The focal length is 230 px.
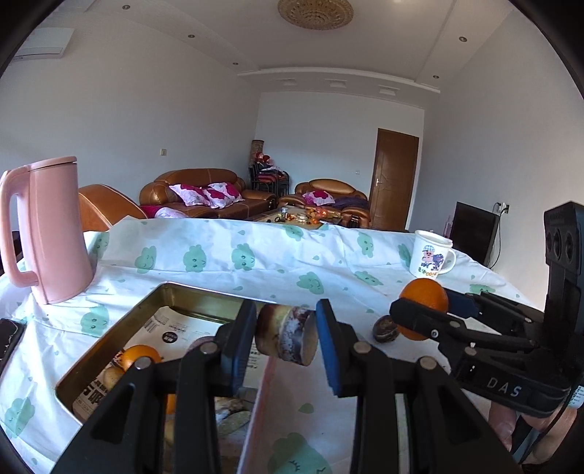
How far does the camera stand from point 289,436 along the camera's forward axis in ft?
0.427

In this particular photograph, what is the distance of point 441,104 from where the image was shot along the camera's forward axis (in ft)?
7.889

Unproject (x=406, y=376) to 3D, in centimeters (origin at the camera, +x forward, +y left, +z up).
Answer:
(6.2, -4.3, -4.5)

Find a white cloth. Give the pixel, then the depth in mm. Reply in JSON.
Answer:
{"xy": [255, 263], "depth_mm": 413}

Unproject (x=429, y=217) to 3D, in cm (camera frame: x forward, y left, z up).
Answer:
(307.4, -234.8, 52.3)

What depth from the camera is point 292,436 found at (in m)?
0.131

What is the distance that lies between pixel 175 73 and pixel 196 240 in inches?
124.45

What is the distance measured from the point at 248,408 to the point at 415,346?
221 millimetres

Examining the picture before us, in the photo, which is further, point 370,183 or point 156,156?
point 370,183

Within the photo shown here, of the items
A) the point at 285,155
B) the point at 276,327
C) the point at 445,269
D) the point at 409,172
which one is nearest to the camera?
the point at 276,327

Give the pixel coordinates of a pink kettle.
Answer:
[47,233]

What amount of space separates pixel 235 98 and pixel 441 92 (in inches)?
145.99

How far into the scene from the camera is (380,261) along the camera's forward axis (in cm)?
49.5

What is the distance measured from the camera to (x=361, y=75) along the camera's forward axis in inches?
107.65

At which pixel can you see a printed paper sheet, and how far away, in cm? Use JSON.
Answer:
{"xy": [182, 328], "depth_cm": 23.3}

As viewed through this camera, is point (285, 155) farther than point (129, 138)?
Yes

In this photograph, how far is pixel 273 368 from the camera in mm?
188

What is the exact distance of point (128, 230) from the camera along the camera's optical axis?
1.189 ft

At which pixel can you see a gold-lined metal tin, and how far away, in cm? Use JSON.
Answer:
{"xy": [175, 295], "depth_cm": 25.2}

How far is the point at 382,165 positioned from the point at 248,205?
278.8 centimetres

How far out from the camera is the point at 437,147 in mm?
2792
